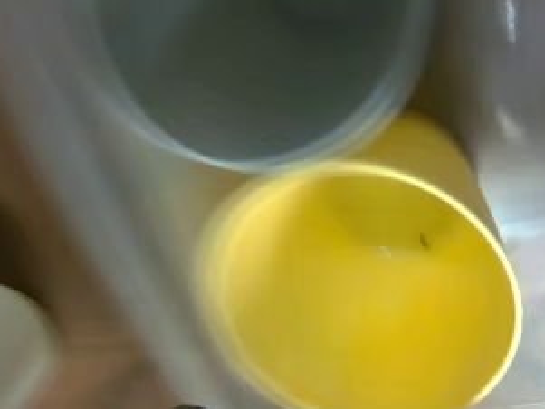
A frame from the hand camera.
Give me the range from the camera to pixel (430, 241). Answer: About 8.3 in.
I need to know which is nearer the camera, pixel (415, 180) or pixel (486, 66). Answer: Pixel (415, 180).
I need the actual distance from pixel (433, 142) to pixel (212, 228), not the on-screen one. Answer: About 3.9 in.
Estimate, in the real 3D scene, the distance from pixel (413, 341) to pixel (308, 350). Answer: About 1.4 in.
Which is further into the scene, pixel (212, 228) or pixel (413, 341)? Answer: Pixel (212, 228).
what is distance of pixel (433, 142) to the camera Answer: About 7.5 in.
